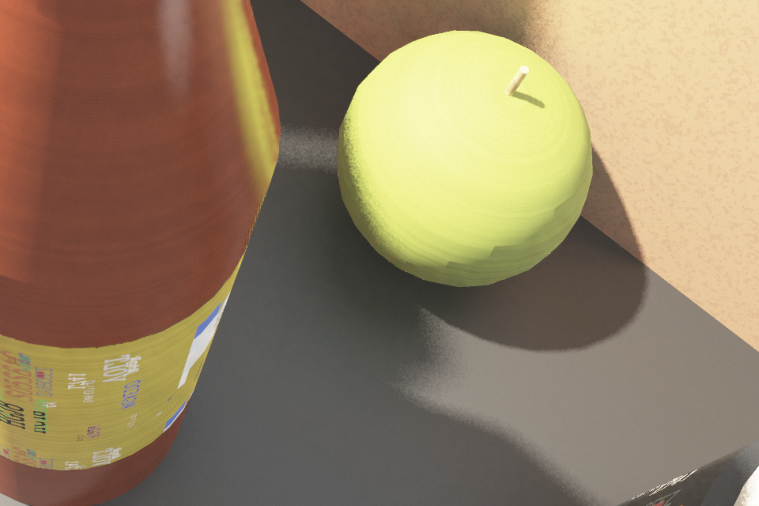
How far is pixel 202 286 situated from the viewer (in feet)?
0.511

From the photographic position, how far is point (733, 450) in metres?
0.319

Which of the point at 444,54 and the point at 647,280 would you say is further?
the point at 647,280

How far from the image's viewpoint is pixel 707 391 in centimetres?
32.6

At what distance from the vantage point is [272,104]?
0.150 metres

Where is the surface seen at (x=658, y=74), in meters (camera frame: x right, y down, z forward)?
(0.080, -0.051, 0.285)

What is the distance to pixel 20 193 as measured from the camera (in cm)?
12.5

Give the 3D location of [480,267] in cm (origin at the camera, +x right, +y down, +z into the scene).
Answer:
(2.8, 0.4, 27.6)

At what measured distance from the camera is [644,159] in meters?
0.310

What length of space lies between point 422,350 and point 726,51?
0.399 feet

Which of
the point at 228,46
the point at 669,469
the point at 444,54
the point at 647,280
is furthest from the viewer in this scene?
the point at 647,280

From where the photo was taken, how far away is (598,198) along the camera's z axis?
333mm

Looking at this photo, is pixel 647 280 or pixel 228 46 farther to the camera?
pixel 647 280

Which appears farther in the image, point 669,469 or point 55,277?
point 669,469

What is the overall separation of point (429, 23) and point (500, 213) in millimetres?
89

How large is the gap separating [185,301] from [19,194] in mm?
38

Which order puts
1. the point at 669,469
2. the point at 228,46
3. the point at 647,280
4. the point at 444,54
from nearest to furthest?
the point at 228,46 < the point at 444,54 < the point at 669,469 < the point at 647,280

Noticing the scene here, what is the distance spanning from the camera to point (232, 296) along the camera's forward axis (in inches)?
11.56

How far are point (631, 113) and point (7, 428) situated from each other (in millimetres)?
198

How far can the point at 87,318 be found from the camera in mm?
146

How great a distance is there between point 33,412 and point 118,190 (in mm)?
75

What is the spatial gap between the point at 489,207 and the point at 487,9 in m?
0.076

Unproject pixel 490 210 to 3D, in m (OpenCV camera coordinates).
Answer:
(0.029, -0.011, 0.263)
